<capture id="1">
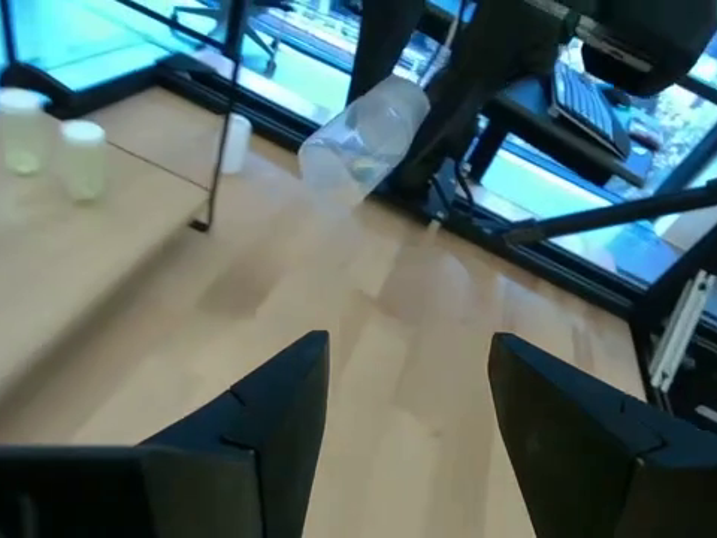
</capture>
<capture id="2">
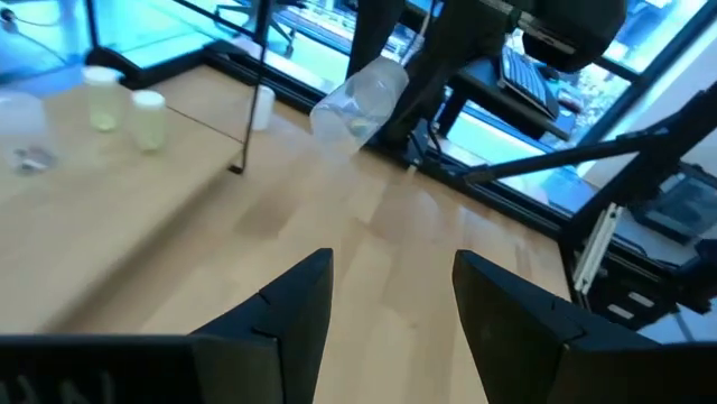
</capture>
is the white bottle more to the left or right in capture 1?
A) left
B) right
A
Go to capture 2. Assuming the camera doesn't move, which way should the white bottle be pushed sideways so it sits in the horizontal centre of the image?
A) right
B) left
A
